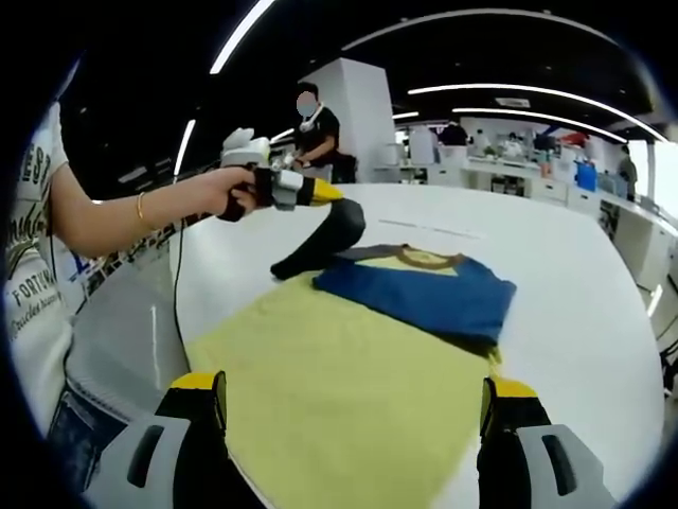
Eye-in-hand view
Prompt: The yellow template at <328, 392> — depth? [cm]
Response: Roughly 20.3 centimeters.

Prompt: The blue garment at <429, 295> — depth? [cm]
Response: Roughly 30.3 centimeters.

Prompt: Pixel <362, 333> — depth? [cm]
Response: Roughly 26.9 centimeters.

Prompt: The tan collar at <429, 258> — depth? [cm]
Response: Roughly 39.5 centimeters.

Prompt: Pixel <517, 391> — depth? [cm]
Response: Roughly 7.0 centimeters.

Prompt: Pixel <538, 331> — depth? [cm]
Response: Roughly 19.9 centimeters.

